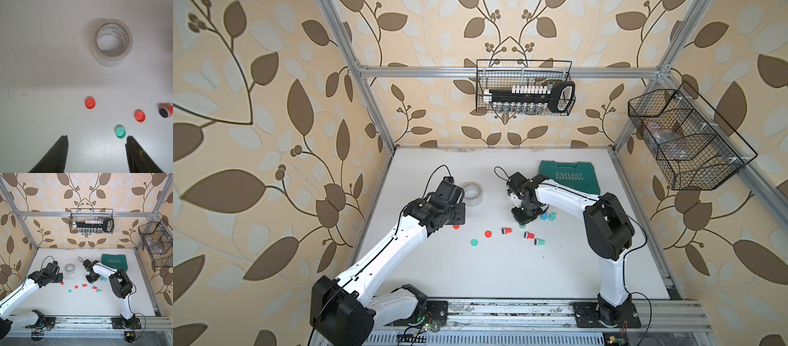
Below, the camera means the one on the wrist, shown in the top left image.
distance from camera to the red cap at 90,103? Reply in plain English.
The distance from the camera to the red cap at 90,103 is 25.1 centimetres.
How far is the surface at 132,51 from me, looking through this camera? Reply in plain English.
The estimated depth of the surface at 132,51 from the camera is 25.9 centimetres.
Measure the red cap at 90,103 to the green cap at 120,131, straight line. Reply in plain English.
The distance separating the red cap at 90,103 and the green cap at 120,131 is roughly 10.3 centimetres.
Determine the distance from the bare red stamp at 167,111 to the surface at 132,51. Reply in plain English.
Measured in 3D, the distance from the bare red stamp at 167,111 to the surface at 132,51 is 17.1 centimetres.
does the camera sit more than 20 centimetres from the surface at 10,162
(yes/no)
Yes
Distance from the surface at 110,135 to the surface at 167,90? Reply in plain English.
The distance separating the surface at 167,90 and the surface at 110,135 is roughly 19.5 centimetres.
